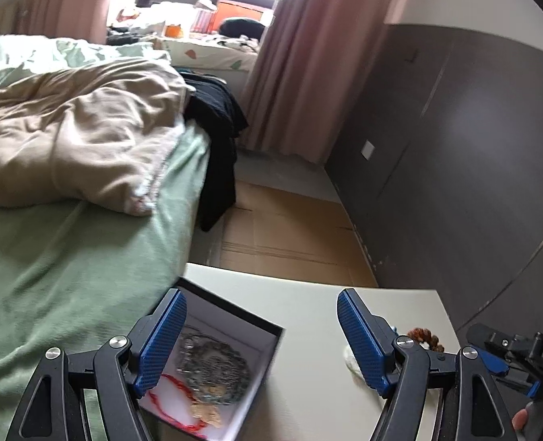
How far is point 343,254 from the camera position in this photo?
3.617ft

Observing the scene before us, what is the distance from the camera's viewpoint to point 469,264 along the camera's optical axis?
0.592m

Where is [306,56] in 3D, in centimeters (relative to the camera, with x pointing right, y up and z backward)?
(21.4, 95.5, -121.2)

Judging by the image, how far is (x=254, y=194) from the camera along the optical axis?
124.6 centimetres

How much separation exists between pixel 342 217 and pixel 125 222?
120.7 cm

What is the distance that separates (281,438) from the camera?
0.161 metres

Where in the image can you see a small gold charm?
(206, 415)

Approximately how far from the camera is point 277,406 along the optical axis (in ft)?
0.613

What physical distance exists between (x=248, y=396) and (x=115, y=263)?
0.206m

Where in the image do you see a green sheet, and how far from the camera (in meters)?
(49, 264), 0.198 meters

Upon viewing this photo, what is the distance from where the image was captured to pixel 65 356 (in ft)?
0.184

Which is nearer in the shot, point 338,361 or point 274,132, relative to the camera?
point 338,361

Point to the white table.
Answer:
[307, 401]

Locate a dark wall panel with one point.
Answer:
(480, 167)

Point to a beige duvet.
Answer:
[53,139]

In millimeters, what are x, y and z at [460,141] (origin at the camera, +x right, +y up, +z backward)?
(687, 287, -671)

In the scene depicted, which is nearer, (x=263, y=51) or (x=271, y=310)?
(x=271, y=310)

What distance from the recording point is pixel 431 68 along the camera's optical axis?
0.790 metres

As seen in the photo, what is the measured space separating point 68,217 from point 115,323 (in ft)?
0.548

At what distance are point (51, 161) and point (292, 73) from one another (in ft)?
4.422

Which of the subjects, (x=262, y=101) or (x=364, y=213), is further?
(x=262, y=101)

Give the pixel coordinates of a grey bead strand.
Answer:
(214, 369)

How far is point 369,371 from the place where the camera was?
74mm
